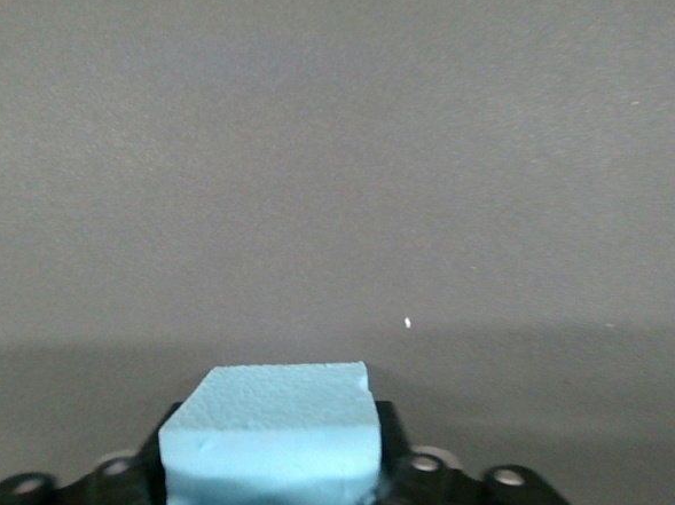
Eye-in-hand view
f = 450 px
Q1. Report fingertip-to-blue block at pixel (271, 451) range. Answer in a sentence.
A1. Measured at the fingertips, my distance to the blue block at pixel (271, 451) is 54 mm.

